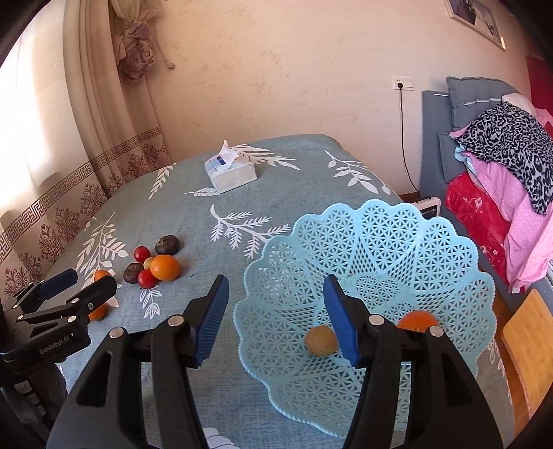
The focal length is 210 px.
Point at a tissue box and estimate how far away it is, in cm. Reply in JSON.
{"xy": [241, 172], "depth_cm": 42.4}
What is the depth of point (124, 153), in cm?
74.4
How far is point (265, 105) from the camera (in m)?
1.04
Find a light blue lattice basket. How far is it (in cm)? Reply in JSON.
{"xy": [390, 258], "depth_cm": 20.2}
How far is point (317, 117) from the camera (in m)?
1.09
